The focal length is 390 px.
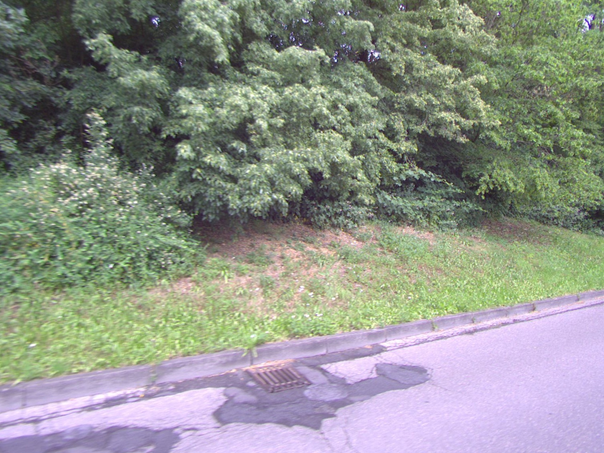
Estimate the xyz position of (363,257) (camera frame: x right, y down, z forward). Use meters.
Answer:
(1.21, 0.60, 7.84)

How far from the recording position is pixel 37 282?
467 cm

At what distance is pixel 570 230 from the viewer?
17.8 metres

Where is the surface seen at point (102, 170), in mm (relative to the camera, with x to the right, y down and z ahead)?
(-2781, -756, 5424)

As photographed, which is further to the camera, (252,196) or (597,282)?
(597,282)

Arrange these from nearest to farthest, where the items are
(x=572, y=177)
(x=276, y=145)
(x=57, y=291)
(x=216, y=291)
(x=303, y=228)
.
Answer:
1. (x=57, y=291)
2. (x=216, y=291)
3. (x=276, y=145)
4. (x=303, y=228)
5. (x=572, y=177)

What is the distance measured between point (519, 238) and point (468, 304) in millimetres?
7889

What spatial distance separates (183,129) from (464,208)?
8789 millimetres

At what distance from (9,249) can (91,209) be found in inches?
40.1

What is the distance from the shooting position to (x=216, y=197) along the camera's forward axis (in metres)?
5.95

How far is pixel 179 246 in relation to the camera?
5.80m

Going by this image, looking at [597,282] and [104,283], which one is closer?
[104,283]

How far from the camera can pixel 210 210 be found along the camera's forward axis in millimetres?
6057

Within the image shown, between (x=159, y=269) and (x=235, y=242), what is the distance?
177 centimetres

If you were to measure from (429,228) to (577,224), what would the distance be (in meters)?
12.2

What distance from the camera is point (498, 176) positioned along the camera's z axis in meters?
11.4

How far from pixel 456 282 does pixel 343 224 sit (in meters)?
2.87

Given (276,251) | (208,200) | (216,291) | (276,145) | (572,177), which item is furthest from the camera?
(572,177)

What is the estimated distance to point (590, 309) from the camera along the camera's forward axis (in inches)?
312

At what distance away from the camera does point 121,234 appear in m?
5.36

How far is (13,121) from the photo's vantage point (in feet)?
20.0

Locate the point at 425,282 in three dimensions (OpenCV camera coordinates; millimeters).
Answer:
(2367, 1041, 7666)
